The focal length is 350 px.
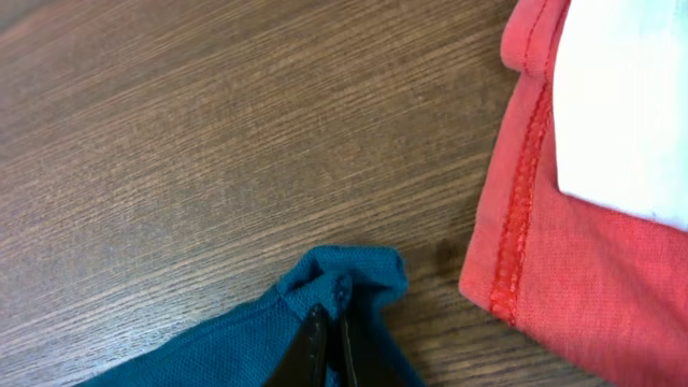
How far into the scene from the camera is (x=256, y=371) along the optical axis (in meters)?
0.11

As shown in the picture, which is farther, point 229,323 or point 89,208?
point 89,208

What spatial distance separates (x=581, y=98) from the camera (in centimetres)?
9.6

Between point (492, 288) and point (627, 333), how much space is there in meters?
0.03

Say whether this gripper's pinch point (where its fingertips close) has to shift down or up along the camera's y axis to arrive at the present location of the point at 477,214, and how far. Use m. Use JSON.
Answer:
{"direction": "up", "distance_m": 0.028}

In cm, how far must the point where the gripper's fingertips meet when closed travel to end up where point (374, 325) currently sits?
1.4

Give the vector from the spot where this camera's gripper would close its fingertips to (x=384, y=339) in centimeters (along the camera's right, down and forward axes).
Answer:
(1.3, 0.8, 0.7)

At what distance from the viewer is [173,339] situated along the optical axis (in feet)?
0.40

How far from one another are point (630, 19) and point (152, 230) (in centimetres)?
17.5

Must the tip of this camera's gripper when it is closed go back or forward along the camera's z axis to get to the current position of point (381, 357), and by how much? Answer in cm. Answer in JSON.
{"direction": "back", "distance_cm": 3.1}

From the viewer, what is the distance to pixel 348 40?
14.7cm

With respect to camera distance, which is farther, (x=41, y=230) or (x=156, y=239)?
(x=41, y=230)

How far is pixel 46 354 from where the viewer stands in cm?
13.5

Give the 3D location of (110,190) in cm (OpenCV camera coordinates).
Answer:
(-10.4, -0.1, 15.6)

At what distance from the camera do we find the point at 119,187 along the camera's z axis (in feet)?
0.51

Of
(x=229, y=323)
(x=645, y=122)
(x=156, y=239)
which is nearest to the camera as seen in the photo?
(x=645, y=122)

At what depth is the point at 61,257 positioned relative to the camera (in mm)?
150

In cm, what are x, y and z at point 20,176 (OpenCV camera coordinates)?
(-16.4, -0.8, 17.7)

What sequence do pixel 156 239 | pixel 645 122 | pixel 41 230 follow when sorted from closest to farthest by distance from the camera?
pixel 645 122 → pixel 156 239 → pixel 41 230

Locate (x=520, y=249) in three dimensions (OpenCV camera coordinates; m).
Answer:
(0.049, 0.016, 0.095)

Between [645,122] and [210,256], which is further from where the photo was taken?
[210,256]

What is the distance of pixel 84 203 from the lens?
0.16 metres

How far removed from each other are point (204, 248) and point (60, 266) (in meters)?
0.07

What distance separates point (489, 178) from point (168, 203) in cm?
12.3

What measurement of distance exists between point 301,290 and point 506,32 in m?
0.11

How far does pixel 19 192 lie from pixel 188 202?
0.342ft

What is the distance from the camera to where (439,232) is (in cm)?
10.9
